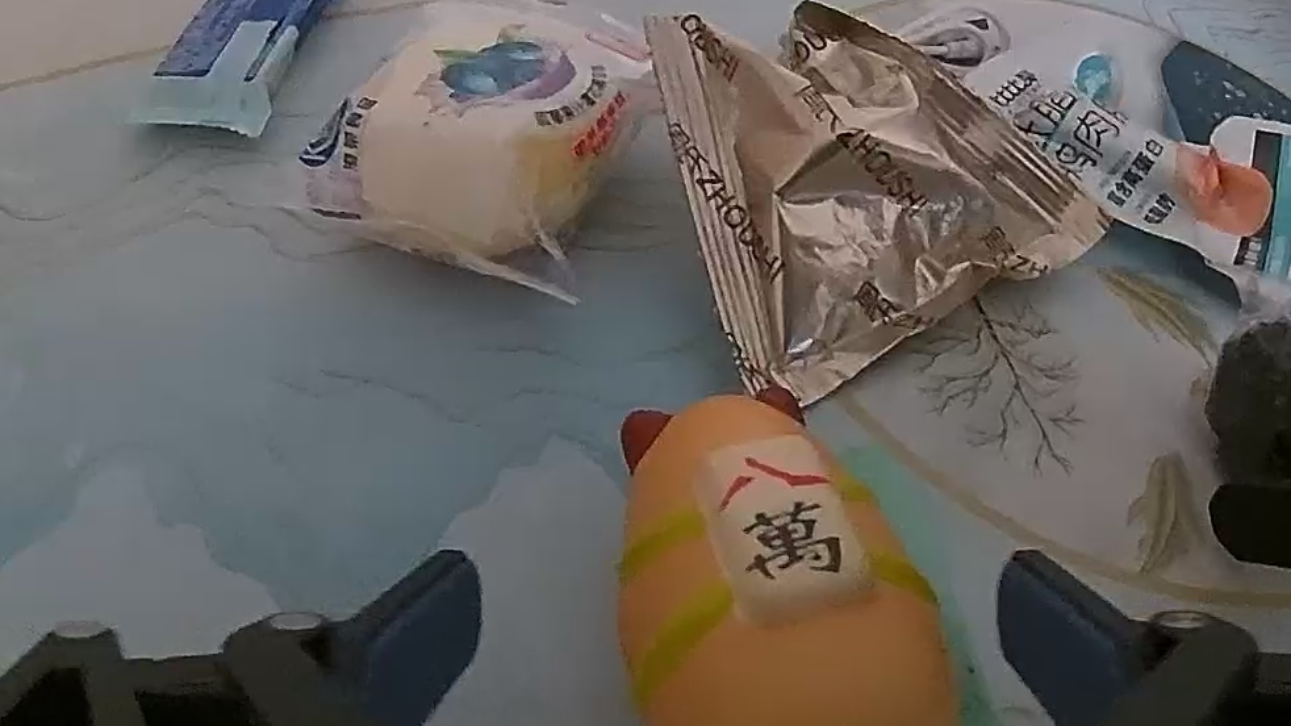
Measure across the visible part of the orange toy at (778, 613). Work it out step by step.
True size: about 4.6 cm
Edges: (621, 649), (927, 580)
Apparent size = sqrt((927 - 621)^2 + (649 - 580)^2) = 314 px
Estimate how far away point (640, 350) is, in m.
0.218
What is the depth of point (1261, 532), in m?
0.176
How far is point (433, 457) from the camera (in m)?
0.194
